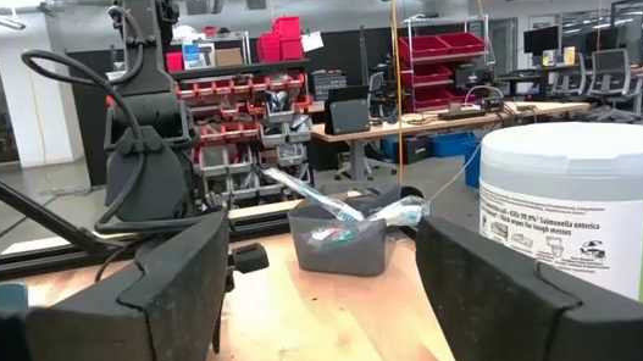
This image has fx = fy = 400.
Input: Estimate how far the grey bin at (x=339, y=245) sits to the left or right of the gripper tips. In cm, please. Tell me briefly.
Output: Looks like 6.8 centimetres right.
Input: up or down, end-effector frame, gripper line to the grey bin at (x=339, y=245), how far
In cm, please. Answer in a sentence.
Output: It's 24.1 centimetres down.
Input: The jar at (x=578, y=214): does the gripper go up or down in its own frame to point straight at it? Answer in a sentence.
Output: It's down.
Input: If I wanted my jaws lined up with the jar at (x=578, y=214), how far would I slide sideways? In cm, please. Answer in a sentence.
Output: That's 15.8 centimetres right.
